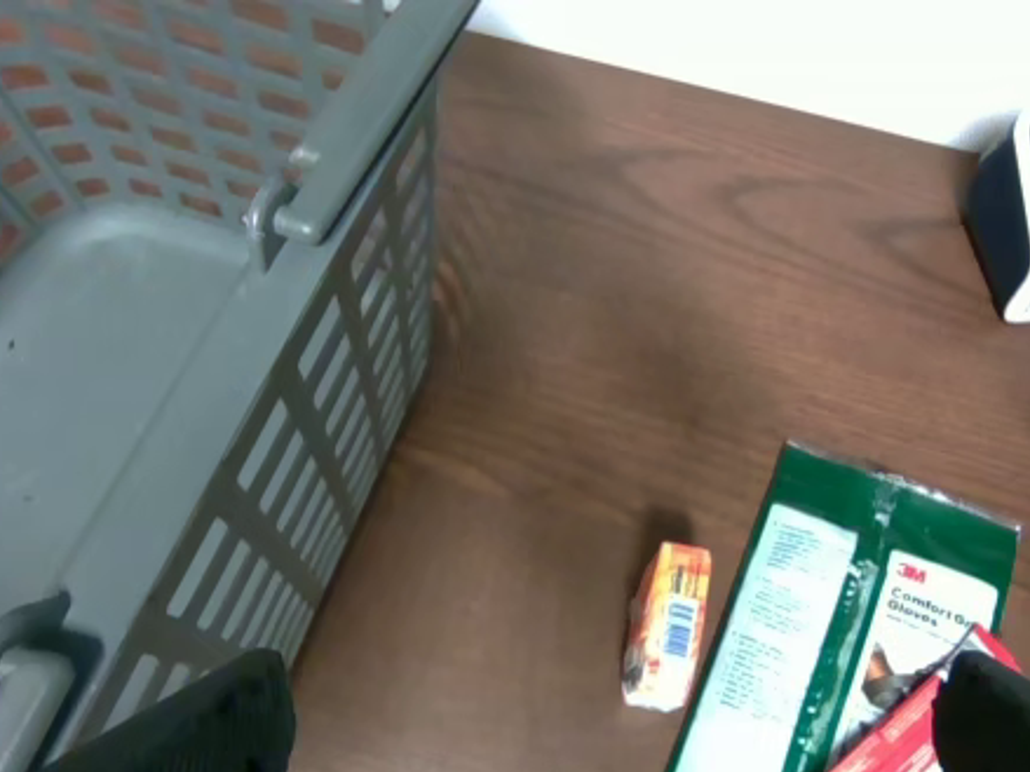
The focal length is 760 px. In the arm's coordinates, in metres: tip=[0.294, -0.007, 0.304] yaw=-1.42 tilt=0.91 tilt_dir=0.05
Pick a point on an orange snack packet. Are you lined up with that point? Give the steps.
Orange snack packet: pixel (667, 608)
Going straight down, the gripper lands at: (516, 760)
Offset right in the picture ≈ 0.065 m
Offset up in the picture ≈ 0.066 m
Picture right, in the arm's axes = (cos(yaw), sin(yaw)) = (cos(-1.42), sin(-1.42)) = (0.150, -0.989)
Picture up, in the arm's axes = (-sin(yaw), cos(yaw)) = (0.989, 0.150)
Move = offset right * picture right + offset up * picture up = 0.065 * (0.150, -0.989) + 0.066 * (0.989, 0.150) = (0.075, -0.054) m
Goal = tip + move = (0.294, -0.007) + (0.075, -0.054) = (0.369, -0.061) m
Length of the move = sqrt(0.075^2 + (-0.054)^2) = 0.092 m
Lined up (within 0.02 m)? 0.092 >= 0.02, so no
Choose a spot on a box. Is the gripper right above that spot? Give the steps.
Box: pixel (866, 543)
Going straight down, the gripper lands at: (516, 760)
Offset right in the picture ≈ 0.185 m
Offset up in the picture ≈ 0.113 m
Picture right, in the arm's axes = (cos(yaw), sin(yaw)) = (cos(-1.42), sin(-1.42)) = (0.150, -0.989)
Picture up, in the arm's axes = (-sin(yaw), cos(yaw)) = (0.989, 0.150)
Move = offset right * picture right + offset up * picture up = 0.185 * (0.150, -0.989) + 0.113 * (0.989, 0.150) = (0.140, -0.166) m
Goal = tip + move = (0.294, -0.007) + (0.140, -0.166) = (0.434, -0.173) m
Length of the move = sqrt(0.140^2 + (-0.166)^2) = 0.217 m
Lined up (within 0.02 m)? 0.217 >= 0.02, so no
